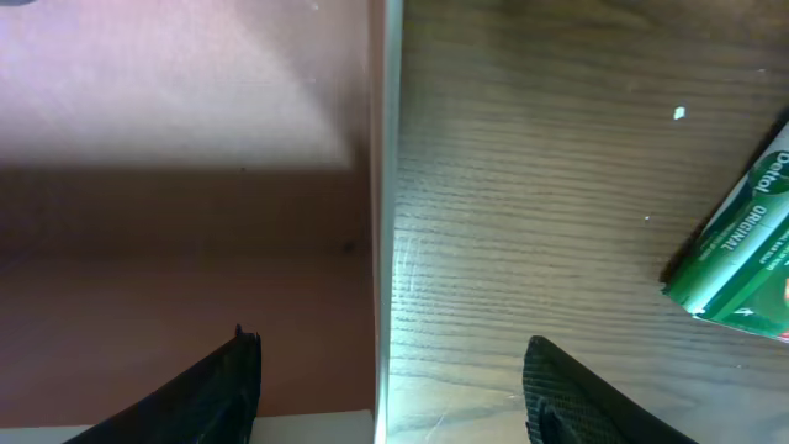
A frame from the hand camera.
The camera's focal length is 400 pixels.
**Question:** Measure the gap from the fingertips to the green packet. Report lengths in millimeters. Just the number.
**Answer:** 148

